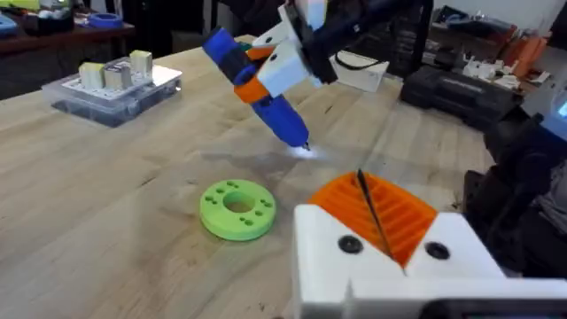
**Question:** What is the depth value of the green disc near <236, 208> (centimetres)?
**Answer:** 38.3 cm.

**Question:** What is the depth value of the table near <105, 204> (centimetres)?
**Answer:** 36.4 cm.

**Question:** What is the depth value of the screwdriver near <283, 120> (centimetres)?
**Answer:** 41.7 cm.

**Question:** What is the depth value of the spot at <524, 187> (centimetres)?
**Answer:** 36.1 cm.

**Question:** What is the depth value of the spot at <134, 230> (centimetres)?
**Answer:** 34.1 cm.

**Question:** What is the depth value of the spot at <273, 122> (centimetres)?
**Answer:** 41.9 cm.

